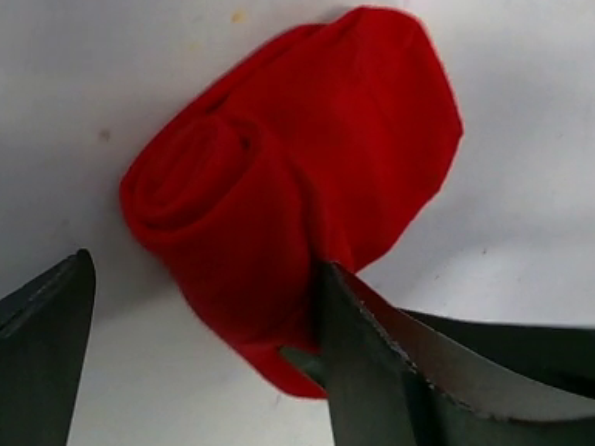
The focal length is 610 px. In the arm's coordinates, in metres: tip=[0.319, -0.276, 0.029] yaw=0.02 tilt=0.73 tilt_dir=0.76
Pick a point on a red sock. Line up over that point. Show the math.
Red sock: at (308, 158)
Spot straight below the gripper: (204, 271)
Error right in the image ≈ 0.030 m
Error up in the image ≈ 0.024 m
Image right, in the arm's axes = (cos(yaw), sin(yaw)) = (cos(0.02), sin(0.02)) = (1.000, 0.020)
Image up, in the arm's axes = (-sin(yaw), cos(yaw)) = (-0.020, 1.000)
Move = error right × image right + error up × image up = 0.030 × (1.000, 0.020) + 0.024 × (-0.020, 1.000) = (0.030, 0.025) m
Goal = tip + move = (0.319, -0.276) + (0.030, 0.025) = (0.349, -0.251) m
Length of the move = √(0.030² + 0.025²) = 0.039 m
Lined up before the move (within 0.02 m)? 0.039 ≥ 0.02, so no
